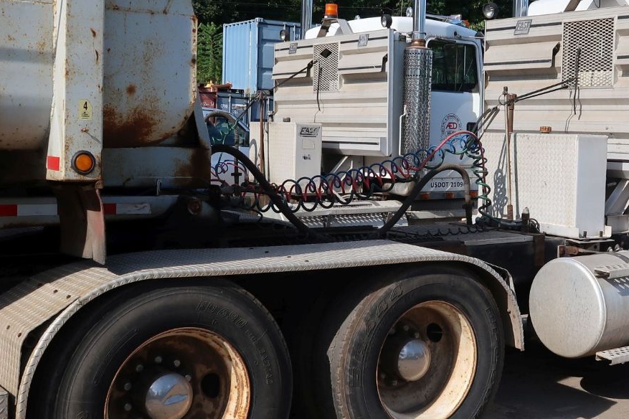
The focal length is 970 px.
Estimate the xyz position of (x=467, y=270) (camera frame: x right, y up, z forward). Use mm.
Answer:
(840, -335, 5229)

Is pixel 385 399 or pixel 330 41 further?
pixel 330 41

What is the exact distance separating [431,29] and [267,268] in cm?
674

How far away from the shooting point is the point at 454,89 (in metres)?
10.9

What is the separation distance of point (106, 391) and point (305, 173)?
5628 mm

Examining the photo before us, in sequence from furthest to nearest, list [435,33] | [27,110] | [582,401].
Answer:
[435,33] > [582,401] > [27,110]

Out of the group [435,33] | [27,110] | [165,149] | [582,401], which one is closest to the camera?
[27,110]

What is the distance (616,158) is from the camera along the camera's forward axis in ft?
23.2

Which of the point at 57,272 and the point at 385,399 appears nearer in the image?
the point at 57,272

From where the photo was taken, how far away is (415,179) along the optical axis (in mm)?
7030

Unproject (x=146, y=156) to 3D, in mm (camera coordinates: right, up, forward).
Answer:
(-788, 253, 4667)

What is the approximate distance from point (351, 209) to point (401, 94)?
350 cm

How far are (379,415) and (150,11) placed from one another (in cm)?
225

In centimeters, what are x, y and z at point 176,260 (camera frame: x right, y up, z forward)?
(-62, -23, 446)

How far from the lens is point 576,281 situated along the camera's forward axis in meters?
5.86

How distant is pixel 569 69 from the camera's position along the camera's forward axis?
7.54 metres

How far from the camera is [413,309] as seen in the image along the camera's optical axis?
16.7 feet

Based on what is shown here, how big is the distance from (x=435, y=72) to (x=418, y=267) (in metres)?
6.07

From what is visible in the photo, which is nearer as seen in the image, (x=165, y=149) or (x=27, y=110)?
(x=27, y=110)

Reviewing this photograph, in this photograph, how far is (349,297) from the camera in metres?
4.86

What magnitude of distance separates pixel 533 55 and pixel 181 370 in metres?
4.65

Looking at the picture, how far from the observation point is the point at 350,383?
15.5ft

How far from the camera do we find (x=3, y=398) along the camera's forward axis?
381 cm
